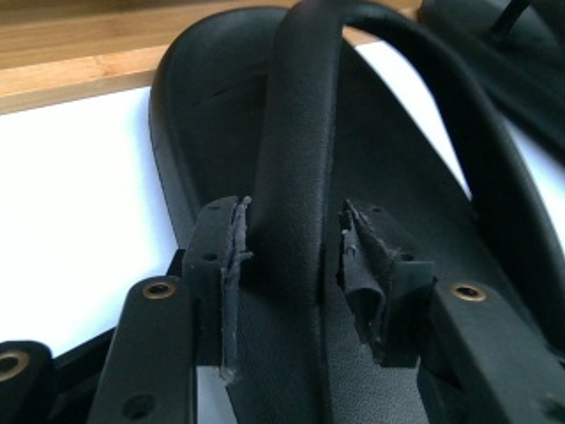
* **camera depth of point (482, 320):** 6.5 cm
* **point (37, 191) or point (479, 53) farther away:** point (479, 53)
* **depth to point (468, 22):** 27.1 cm
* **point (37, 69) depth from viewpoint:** 17.8 cm
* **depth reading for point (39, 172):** 15.6 cm
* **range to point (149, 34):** 21.9 cm
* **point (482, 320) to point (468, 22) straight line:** 27.1 cm
